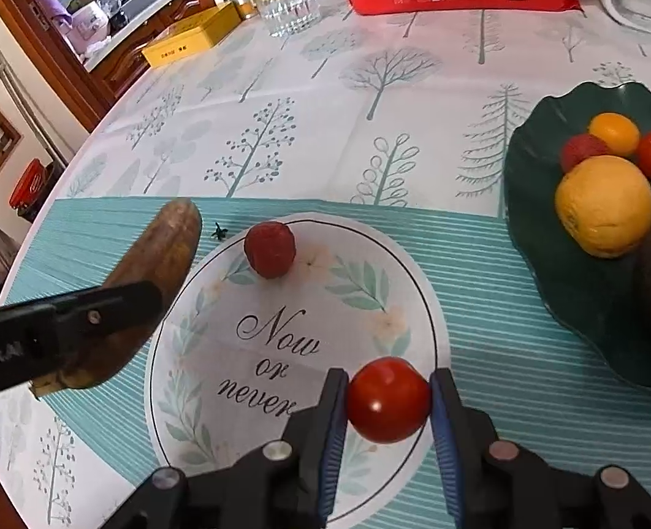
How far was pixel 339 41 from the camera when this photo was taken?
1.278 ft

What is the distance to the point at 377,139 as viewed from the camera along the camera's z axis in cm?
27.4

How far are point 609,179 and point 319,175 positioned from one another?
19.5cm

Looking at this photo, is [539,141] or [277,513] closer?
[277,513]

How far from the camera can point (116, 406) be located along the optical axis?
23.7 centimetres

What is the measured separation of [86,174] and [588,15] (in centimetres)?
70.3

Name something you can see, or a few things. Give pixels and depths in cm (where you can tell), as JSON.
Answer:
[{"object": "dark green dish", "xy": [534, 228], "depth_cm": 17.0}, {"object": "tomato", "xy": [387, 399], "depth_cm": 10.3}, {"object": "white plate", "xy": [240, 449]}]

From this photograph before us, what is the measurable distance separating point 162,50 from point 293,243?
59.4cm

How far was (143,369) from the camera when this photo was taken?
0.243m

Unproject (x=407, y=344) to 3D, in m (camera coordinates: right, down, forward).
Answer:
(0.042, 0.042, 0.188)

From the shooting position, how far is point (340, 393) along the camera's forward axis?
0.103 metres

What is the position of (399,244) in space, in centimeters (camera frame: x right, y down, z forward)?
(4.4, -1.2, 22.1)

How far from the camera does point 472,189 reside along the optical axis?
22.2 centimetres

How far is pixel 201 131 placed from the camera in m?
0.377

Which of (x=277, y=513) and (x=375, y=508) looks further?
(x=375, y=508)

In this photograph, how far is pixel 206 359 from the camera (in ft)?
0.745

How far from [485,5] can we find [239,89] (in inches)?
12.28

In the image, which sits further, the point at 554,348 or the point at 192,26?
the point at 192,26
